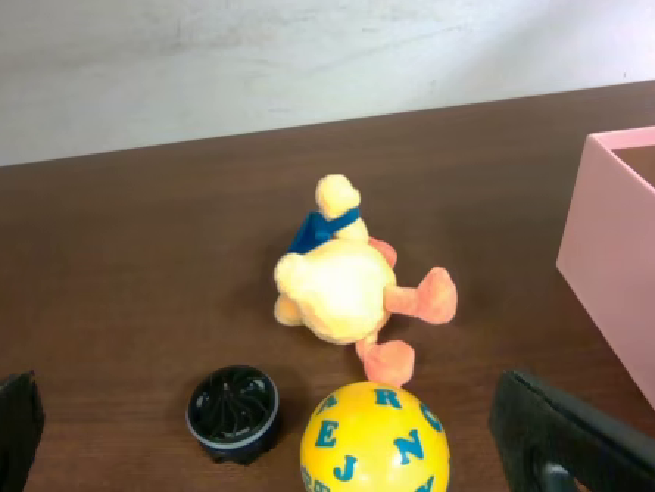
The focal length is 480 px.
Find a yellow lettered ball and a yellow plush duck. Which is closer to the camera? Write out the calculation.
Yellow lettered ball: at (374, 442), depth ≈ 20.6 cm
Yellow plush duck: at (342, 295), depth ≈ 28.5 cm
Compare the depths: 20.6 < 28.5
Answer: yellow lettered ball
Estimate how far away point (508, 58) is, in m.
0.56
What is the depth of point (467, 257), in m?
0.37
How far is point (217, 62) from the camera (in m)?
0.58
